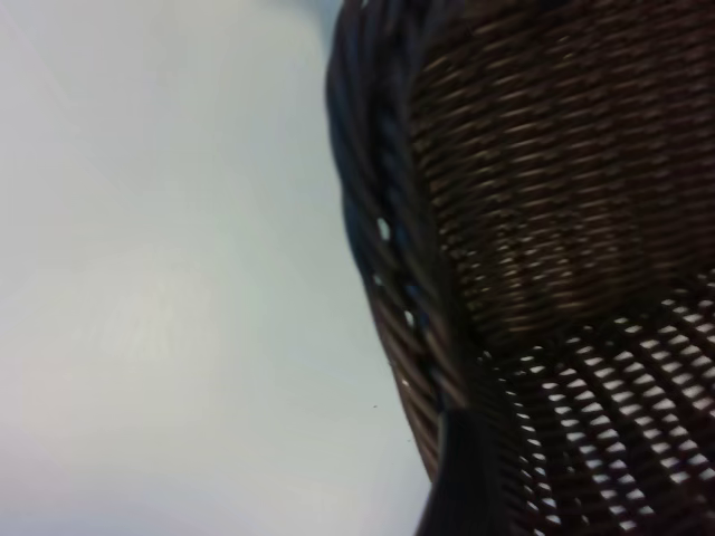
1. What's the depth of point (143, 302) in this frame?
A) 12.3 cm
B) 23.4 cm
B
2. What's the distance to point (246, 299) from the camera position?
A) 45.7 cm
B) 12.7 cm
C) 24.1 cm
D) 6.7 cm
C
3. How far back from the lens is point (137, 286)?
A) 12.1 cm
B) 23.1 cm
B
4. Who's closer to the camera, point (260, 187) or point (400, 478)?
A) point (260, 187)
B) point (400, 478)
A
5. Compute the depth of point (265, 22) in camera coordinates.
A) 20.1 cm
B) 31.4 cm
A
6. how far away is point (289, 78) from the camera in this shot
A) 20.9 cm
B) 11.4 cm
A
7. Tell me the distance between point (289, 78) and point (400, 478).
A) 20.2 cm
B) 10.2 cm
A
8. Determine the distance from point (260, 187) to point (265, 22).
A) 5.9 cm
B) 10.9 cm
A
